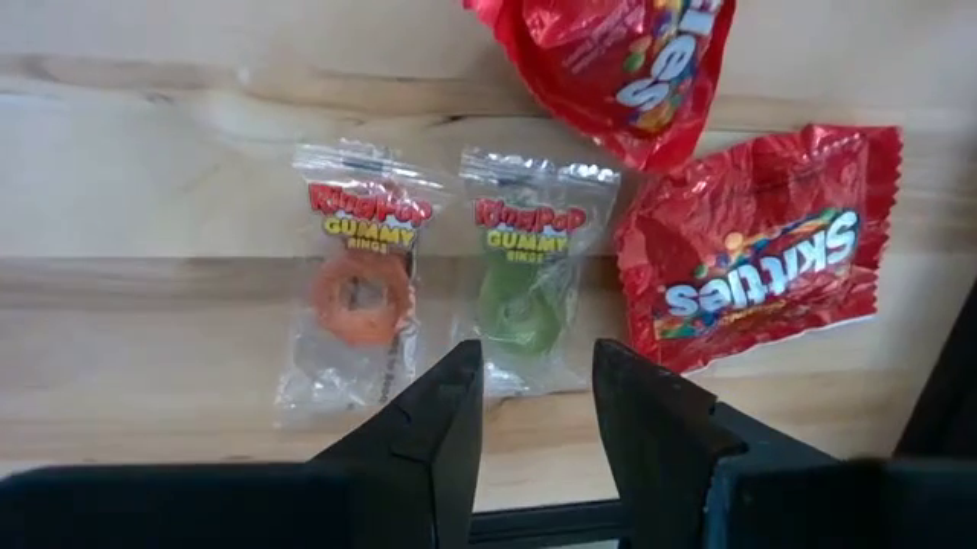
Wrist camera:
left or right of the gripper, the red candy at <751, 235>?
Going by the photo, right.

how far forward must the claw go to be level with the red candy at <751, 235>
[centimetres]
3.6 centimetres.

